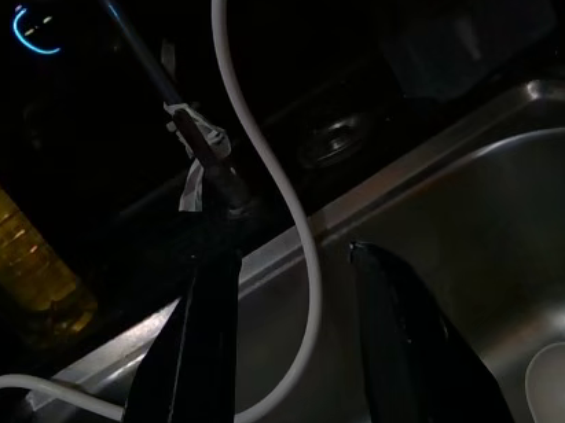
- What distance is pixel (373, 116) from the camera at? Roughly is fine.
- ~49 cm.
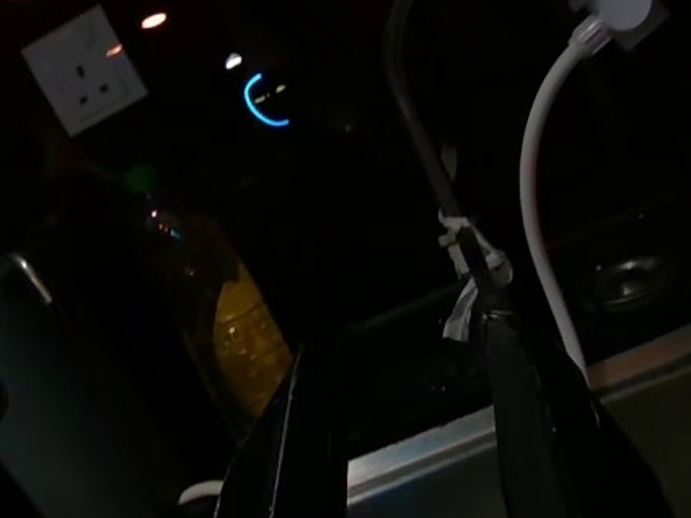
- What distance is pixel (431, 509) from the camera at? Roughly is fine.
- ~47 cm.
